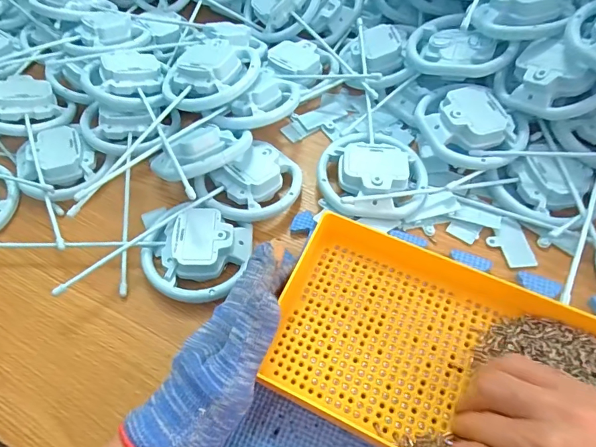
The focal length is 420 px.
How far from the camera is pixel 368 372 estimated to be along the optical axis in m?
0.320

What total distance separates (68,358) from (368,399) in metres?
0.242

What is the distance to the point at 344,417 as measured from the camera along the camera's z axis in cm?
30.2

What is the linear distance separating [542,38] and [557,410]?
0.354 meters

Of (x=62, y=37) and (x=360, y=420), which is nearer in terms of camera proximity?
(x=360, y=420)

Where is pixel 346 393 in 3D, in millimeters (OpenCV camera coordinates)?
(34, 124, 311)

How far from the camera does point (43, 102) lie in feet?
1.503

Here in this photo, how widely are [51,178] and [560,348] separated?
0.472 metres

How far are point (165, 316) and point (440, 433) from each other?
0.230 metres

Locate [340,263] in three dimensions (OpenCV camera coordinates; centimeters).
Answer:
(3.6, 3.5, 36.8)

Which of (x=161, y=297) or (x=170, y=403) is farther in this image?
(x=161, y=297)

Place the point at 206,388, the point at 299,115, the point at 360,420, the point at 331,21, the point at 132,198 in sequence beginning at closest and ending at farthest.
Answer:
the point at 206,388
the point at 360,420
the point at 132,198
the point at 299,115
the point at 331,21

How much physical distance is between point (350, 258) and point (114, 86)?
1.013 feet

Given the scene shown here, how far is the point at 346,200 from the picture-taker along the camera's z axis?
0.393 meters

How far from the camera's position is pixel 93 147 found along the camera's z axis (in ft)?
1.454

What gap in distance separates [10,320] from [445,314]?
0.372 meters

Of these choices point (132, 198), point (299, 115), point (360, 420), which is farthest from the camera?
point (299, 115)

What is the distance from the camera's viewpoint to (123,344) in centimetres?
34.4

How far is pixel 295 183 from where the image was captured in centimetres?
42.1

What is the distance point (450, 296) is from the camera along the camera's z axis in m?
0.358

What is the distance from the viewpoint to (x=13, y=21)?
583mm

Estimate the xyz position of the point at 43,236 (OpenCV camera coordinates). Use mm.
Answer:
(-266, 13, 418)

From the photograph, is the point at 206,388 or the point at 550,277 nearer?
the point at 206,388
